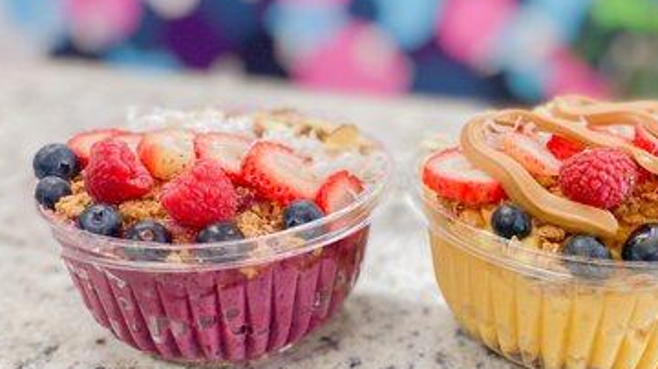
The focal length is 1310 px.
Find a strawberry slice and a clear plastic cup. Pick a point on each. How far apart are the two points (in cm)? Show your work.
Strawberry slice: at (459, 179), depth ~ 51.5 cm
Clear plastic cup: at (583, 300), depth ~ 49.5 cm
Offset across the image ~ 6.5 cm
Depth offset = 51.5 - 49.5 = 2.0 cm
Straight-line distance = sqrt(offset across the image**2 + depth offset**2) = sqrt(6.5**2 + 2.0**2) = 6.8 cm
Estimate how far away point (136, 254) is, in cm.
49.2
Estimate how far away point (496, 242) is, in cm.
49.9
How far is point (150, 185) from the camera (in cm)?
51.1
